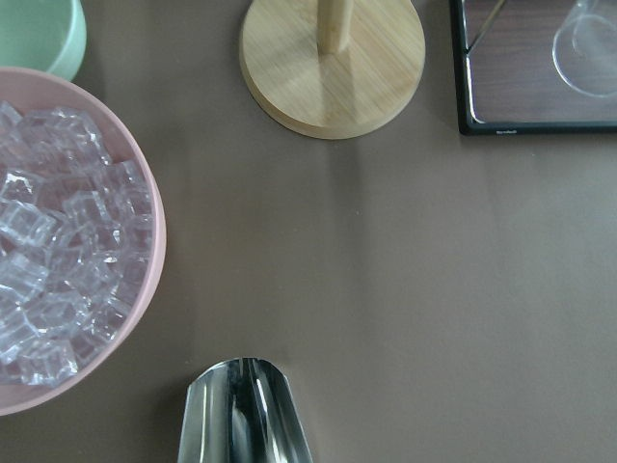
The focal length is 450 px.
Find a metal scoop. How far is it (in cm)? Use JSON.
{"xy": [241, 417], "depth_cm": 31.2}
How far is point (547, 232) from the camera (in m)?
0.35
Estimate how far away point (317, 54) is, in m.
0.36
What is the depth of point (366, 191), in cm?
35.7
